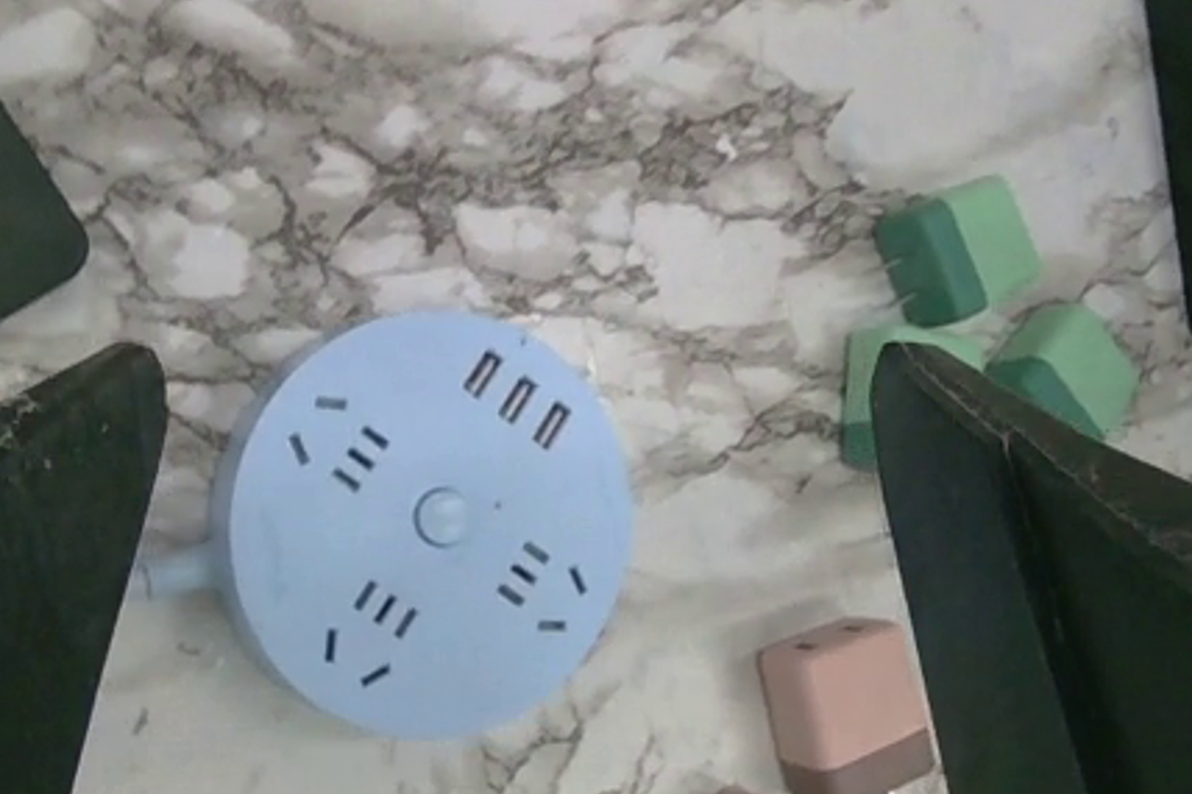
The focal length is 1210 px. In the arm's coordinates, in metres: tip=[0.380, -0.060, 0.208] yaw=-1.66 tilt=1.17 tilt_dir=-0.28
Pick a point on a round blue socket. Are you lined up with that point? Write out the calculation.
Round blue socket: at (419, 505)
Spot straight below the gripper: (269, 457)
Offset right in the picture ≈ 0.038 m
Offset up in the picture ≈ -0.011 m
Picture right, in the arm's axes = (cos(yaw), sin(yaw)) = (cos(-1.66), sin(-1.66)) = (-0.089, -0.996)
Picture up, in the arm's axes = (-sin(yaw), cos(yaw)) = (0.996, -0.089)
Move = offset right × picture right + offset up × picture up = 0.038 × (-0.089, -0.996) + (-0.011) × (0.996, -0.089) = (-0.014, -0.037) m
New position = tip + move = (0.380, -0.060) + (-0.014, -0.037) = (0.366, -0.097) m
Distance to move = √((-0.014)² + (-0.037)²) = 0.040 m
Lined up (within 0.02 m)? 0.040 ≥ 0.02, so no
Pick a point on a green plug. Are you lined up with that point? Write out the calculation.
Green plug: at (951, 240)
Spot straight below the gripper: (269, 457)
Offset right in the picture ≈ 0.220 m
Offset up in the picture ≈ 0.076 m
Picture right, in the arm's axes = (cos(yaw), sin(yaw)) = (cos(-1.66), sin(-1.66)) = (-0.089, -0.996)
Picture up, in the arm's axes = (-sin(yaw), cos(yaw)) = (0.996, -0.089)
Move = offset right × picture right + offset up × picture up = 0.220 × (-0.089, -0.996) + 0.076 × (0.996, -0.089) = (0.056, -0.226) m
New position = tip + move = (0.380, -0.060) + (0.056, -0.226) = (0.436, -0.286) m
Distance to move = √(0.056² + (-0.226)²) = 0.233 m
Lined up (within 0.02 m)? 0.233 ≥ 0.02, so no
